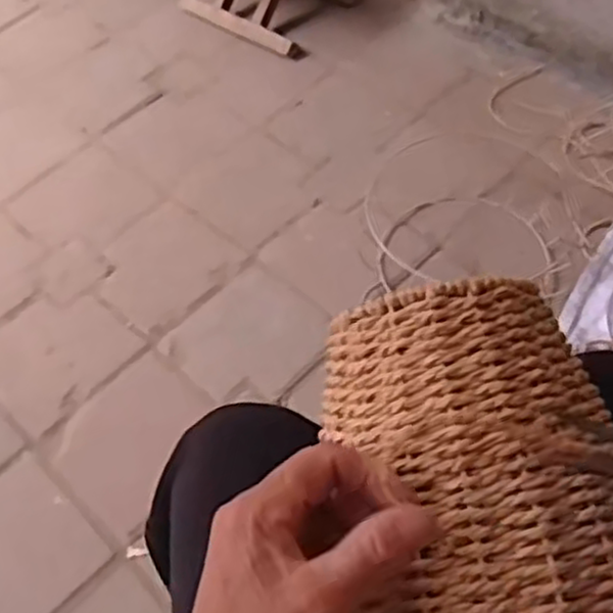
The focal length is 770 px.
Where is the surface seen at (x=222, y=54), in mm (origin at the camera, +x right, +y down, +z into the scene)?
(-174, -522, 1591)

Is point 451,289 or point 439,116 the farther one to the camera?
point 439,116

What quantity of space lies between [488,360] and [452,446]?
0.047 metres

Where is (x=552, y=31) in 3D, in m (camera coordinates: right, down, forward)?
(0.429, -0.481, 1.311)

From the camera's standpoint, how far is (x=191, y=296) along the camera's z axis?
1199 millimetres

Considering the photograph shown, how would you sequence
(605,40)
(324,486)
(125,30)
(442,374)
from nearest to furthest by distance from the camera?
1. (324,486)
2. (442,374)
3. (605,40)
4. (125,30)

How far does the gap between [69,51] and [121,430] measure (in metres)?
0.864

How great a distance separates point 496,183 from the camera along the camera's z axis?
1.227 m

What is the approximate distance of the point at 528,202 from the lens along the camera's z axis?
3.985ft

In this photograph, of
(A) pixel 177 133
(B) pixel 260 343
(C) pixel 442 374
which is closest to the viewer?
(C) pixel 442 374

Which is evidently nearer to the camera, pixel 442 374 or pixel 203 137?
pixel 442 374

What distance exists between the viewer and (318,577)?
290mm

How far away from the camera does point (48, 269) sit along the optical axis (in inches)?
48.29

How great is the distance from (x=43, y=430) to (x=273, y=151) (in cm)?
60.0

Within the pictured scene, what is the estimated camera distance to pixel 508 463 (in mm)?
338

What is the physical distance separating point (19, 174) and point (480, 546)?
1235 mm

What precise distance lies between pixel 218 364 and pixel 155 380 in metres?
0.089

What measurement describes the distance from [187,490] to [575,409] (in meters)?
0.231

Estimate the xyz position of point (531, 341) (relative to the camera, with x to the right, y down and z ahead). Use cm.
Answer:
(11.2, 1.7, 37.6)

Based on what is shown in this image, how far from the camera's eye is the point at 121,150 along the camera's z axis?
4.473 ft

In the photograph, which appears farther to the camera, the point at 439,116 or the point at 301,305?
the point at 439,116

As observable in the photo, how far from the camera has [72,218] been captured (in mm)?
1291

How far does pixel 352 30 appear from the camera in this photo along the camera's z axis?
5.025 ft
